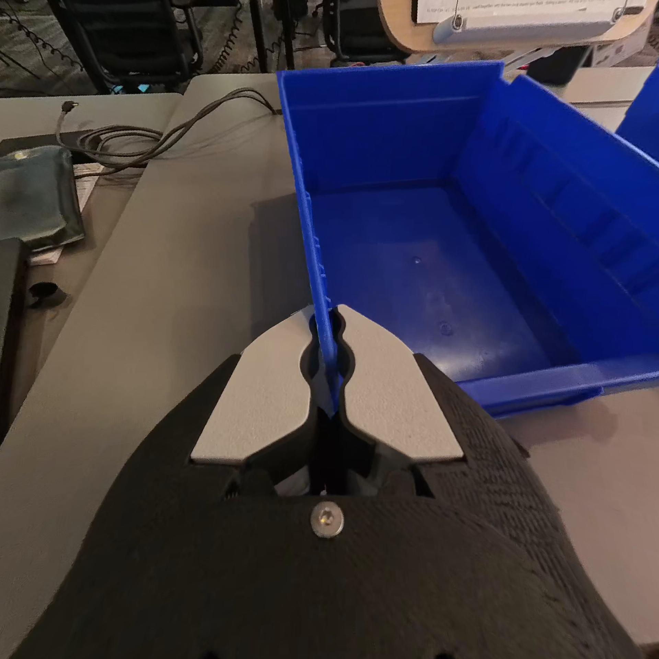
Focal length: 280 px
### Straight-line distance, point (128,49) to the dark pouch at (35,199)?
The real-world distance between point (128,49) and the dark pouch at (35,199) is approximately 179.9 centimeters.

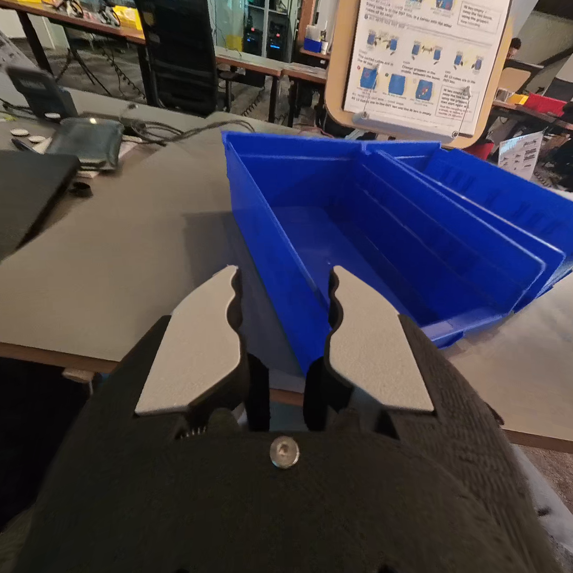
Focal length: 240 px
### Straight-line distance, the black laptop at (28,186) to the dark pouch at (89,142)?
The real-world distance between the black laptop at (28,186) and the dark pouch at (89,142) is approximately 18.0 centimeters.

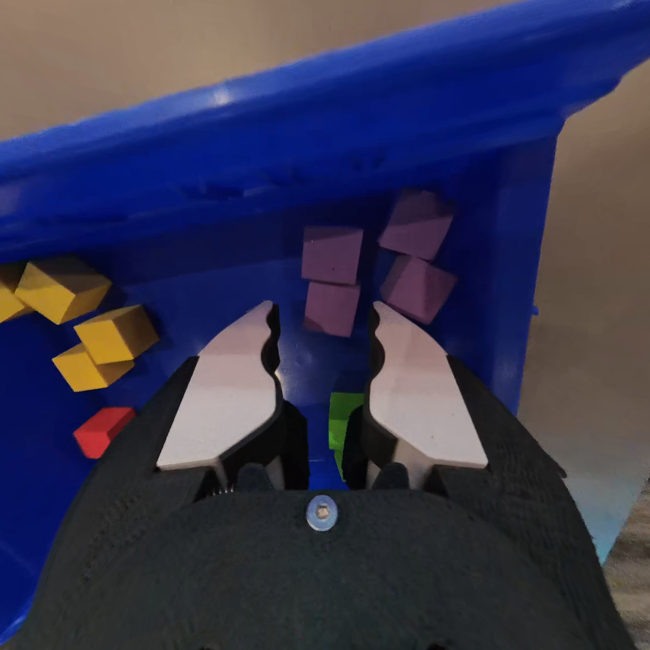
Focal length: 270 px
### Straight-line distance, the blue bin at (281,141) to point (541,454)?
The real-world distance between the blue bin at (281,141) and point (541,454) is approximately 8.9 centimeters.

